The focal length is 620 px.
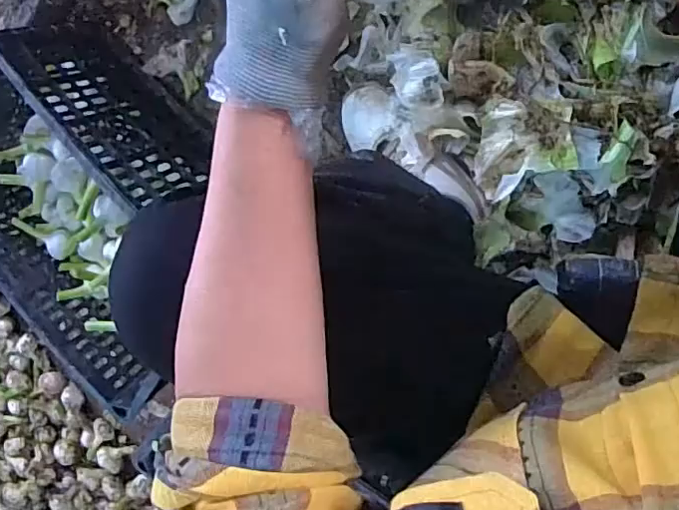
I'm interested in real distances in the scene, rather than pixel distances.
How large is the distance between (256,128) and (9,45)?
1.993 feet

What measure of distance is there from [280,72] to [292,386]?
15.0 centimetres

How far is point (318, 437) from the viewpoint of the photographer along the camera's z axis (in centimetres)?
29.4

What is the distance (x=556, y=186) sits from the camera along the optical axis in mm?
598

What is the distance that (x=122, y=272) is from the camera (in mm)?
362

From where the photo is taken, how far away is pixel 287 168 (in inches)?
10.97

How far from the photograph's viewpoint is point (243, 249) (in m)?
0.286

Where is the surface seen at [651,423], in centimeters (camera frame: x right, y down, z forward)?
(13.1, 7.8, 23.7)

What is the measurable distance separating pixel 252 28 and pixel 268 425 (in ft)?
0.584

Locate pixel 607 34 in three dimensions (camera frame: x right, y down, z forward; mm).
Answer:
(272, -222, 555)

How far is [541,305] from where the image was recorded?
402 mm

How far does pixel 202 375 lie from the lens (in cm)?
30.1

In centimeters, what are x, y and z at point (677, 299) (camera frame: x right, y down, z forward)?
(19.8, 3.3, 32.7)

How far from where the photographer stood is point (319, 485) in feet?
0.912

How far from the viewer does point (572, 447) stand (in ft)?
0.847
